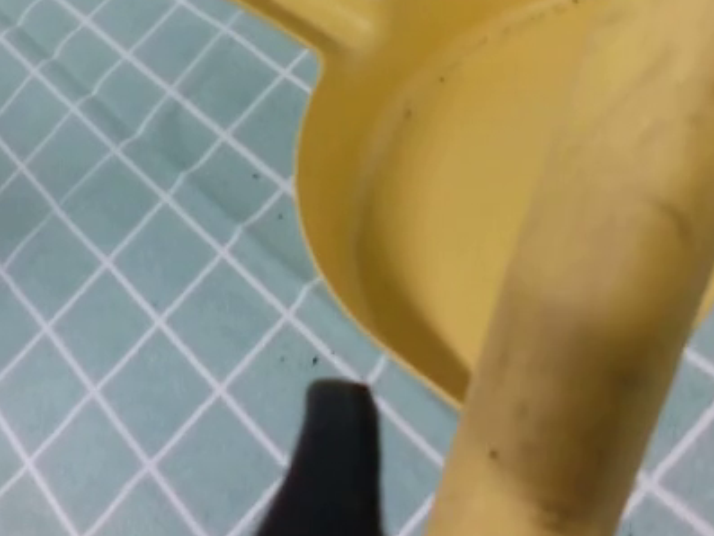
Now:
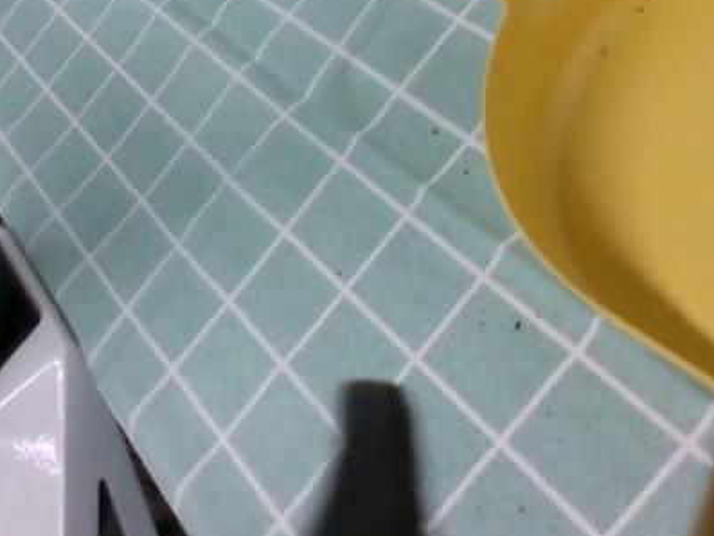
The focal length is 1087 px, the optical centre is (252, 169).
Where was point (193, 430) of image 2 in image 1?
[0, 454]
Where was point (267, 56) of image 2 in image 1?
[103, 92]
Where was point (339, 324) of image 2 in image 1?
[151, 354]
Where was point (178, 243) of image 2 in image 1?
[1, 268]
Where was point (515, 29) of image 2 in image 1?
[332, 88]
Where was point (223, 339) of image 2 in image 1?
[38, 364]
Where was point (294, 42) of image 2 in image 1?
[130, 80]
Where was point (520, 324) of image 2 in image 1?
[317, 360]
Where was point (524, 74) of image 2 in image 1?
[337, 130]
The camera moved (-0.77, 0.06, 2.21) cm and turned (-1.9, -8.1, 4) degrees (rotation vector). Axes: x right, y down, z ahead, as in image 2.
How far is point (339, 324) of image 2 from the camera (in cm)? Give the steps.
Match in image 1: (151, 354)
Lens distortion: small
Corrected for the turn = (151, 354) rotated by (1.9, 8.1, -4) degrees = (317, 318)
Parallax in x = 317 - 339 = -22 px
Pixels from centre = 317 - 252 = 65 px
Depth = (focal length · move right - pixels from centre · move ahead) / parallax = (1087 · (-0.77) - 65 · 2.21) / (-22) = (-836.99 - 143.65) / (-22) = -980.64 / (-22) = 44.6 cm
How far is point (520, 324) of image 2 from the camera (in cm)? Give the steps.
Match in image 1: (317, 360)
Lens distortion: small
Corrected for the turn = (317, 360) rotated by (1.9, 8.1, -4) degrees = (485, 316)
Parallax in x = 485 - 520 = -35 px
Pixels from centre = 485 - 252 = 233 px
Depth = (focal length · move right - pixels from centre · move ahead) / parallax = (1087 · (-0.77) - 233 · 2.21) / (-35) = (-836.99 - 514.93) / (-35) = -1351.92 / (-35) = 38.6 cm
